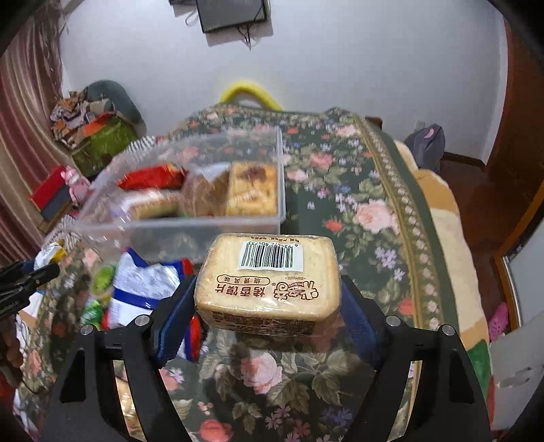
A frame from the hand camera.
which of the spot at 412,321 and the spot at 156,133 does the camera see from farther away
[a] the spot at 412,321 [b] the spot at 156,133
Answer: b
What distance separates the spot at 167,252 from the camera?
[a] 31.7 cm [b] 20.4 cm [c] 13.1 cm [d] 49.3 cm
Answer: b
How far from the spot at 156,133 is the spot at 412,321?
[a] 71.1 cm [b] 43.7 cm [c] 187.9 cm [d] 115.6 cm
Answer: c
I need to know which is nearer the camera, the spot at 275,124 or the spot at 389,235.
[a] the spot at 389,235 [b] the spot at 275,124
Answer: a
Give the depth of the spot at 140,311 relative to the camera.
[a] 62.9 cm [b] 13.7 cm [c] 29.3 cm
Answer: b
